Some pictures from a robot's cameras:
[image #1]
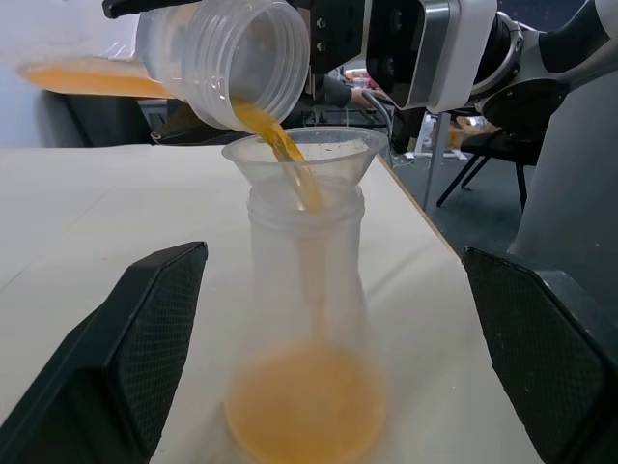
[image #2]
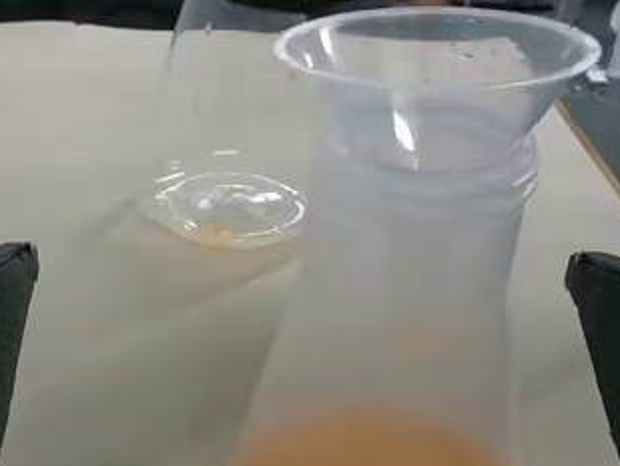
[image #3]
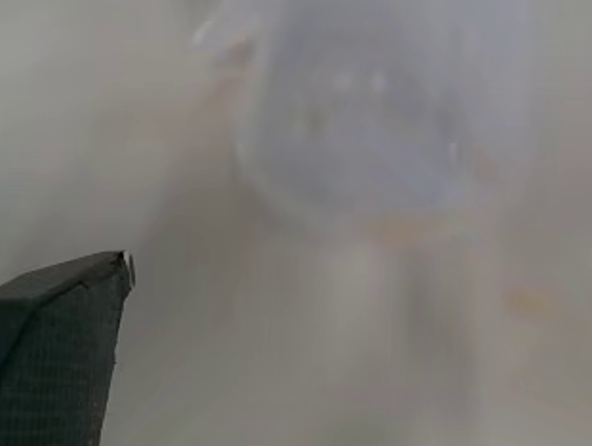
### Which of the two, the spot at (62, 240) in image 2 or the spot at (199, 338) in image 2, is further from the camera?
The spot at (62, 240) in image 2.

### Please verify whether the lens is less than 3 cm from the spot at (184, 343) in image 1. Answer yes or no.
No.

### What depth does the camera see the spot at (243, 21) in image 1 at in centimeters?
12.1 cm.

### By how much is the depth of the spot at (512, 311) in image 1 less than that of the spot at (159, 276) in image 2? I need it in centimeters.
26.3 cm.

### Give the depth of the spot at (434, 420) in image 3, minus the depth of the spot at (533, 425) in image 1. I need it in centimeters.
12.9 cm.

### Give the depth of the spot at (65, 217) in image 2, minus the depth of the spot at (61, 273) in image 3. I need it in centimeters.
28.9 cm.

